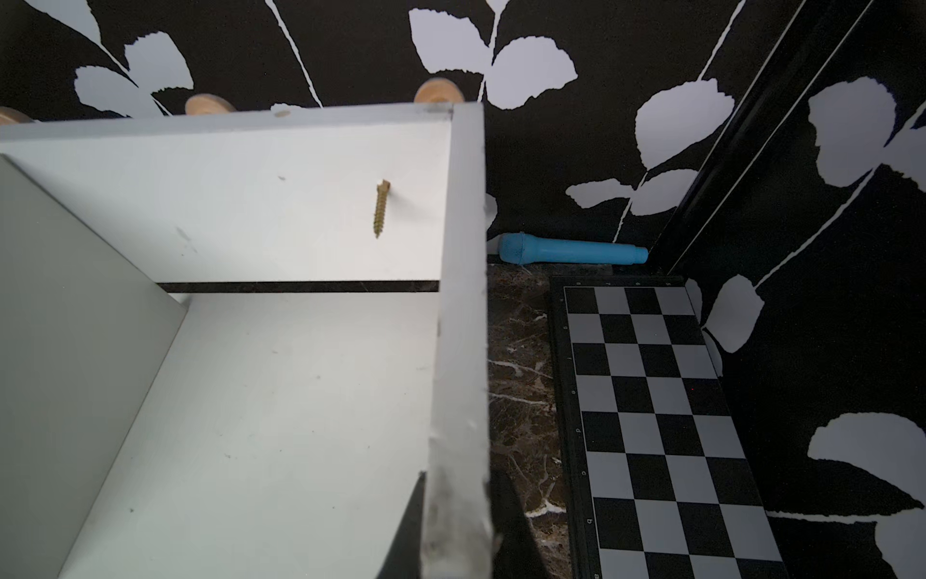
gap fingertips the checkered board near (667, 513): 32.7 cm.
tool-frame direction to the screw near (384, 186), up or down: Up.
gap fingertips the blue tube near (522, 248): 42.8 cm.
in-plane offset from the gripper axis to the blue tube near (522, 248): Right 9.0 cm / down 7.2 cm.
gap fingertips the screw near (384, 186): 10.6 cm.
